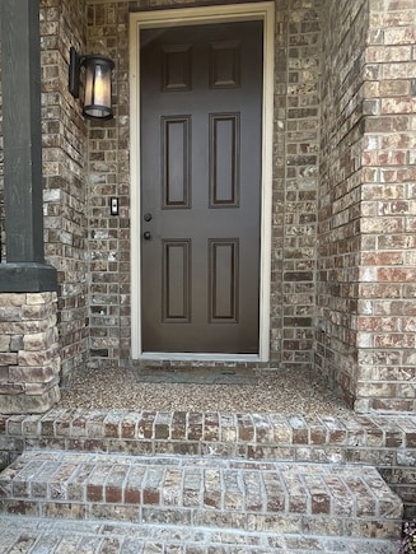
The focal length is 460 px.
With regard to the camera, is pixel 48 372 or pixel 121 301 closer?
pixel 48 372

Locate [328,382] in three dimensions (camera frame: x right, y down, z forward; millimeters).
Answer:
(618, 565, 2480)

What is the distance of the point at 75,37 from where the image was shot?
2.68 m

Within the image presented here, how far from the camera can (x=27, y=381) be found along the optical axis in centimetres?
194

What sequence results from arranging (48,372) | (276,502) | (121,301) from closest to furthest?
(276,502) < (48,372) < (121,301)

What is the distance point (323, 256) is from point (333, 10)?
1273 millimetres

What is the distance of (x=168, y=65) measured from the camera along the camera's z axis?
119 inches

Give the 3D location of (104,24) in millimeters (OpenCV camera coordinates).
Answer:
(-652, -1536, 2919)

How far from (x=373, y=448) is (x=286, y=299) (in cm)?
119

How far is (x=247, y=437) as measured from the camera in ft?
6.09

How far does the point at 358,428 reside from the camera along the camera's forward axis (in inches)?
73.3

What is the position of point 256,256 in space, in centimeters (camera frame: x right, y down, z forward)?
(29, -11, 299)

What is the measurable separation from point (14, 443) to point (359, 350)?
155 cm

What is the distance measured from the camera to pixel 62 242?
2.42m

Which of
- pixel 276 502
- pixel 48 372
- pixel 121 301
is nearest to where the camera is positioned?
pixel 276 502

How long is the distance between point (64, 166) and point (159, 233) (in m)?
0.79

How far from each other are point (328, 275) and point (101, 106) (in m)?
1.62

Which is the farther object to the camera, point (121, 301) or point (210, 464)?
point (121, 301)

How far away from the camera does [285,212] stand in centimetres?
292

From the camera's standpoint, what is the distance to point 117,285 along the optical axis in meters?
2.91

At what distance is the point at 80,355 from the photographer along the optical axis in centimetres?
274

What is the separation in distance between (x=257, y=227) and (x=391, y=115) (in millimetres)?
1075
